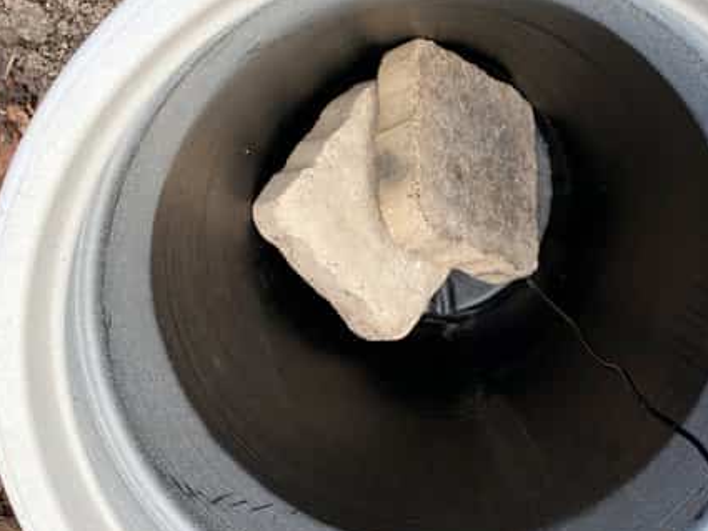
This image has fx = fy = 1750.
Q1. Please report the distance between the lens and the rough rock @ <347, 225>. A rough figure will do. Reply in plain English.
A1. From the lens, the rough rock @ <347, 225> is about 99 centimetres away.

